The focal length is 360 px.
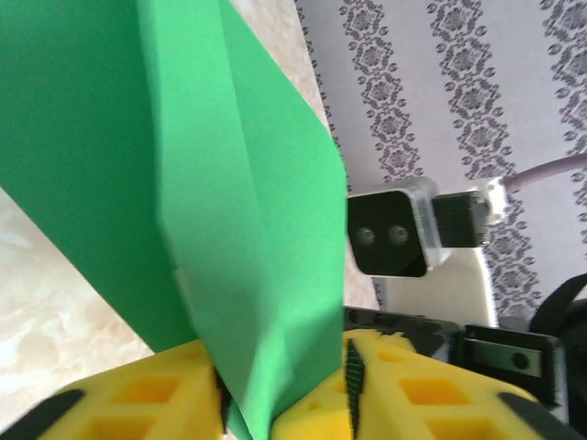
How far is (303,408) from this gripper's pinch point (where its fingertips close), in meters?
0.029

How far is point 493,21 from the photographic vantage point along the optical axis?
51.0cm

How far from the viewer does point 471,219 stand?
0.484ft

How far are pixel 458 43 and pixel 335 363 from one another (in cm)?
57.8

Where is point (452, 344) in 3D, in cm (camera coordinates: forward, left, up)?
(14.1, -6.5, -4.8)

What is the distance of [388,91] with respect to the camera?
0.612m

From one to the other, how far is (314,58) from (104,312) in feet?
1.892

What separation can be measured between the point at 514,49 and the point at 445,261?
19.56 inches

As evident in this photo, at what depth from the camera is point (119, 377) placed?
7.0 centimetres

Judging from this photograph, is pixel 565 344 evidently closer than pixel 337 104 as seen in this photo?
Yes

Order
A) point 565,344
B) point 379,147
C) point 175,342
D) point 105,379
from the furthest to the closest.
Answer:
point 379,147, point 565,344, point 175,342, point 105,379

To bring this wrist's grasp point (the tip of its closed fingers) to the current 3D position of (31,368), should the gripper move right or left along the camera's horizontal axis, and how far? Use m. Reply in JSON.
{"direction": "left", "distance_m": 0.154}

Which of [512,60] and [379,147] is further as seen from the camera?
[379,147]

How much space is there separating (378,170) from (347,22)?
26.0 cm

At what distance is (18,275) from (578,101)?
650 millimetres

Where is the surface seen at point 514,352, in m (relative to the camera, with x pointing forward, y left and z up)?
(0.139, -0.088, -0.050)

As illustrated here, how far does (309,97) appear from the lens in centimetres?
55.4

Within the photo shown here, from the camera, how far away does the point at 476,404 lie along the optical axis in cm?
6.1

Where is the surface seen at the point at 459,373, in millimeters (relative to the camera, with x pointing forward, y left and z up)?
(71, -34, -30)

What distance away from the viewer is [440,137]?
0.589 m

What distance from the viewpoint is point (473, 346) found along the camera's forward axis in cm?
14.9

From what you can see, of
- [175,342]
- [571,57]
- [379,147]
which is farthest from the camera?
[379,147]

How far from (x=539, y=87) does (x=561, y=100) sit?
0.110 ft

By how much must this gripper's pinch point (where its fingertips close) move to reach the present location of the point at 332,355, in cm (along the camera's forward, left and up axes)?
(2.7, -1.4, -1.0)

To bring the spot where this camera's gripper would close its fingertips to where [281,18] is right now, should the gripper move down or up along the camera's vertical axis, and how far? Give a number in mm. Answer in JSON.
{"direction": "up", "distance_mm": 334}

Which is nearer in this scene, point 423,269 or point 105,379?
point 105,379

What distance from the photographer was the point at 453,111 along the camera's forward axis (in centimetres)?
56.9
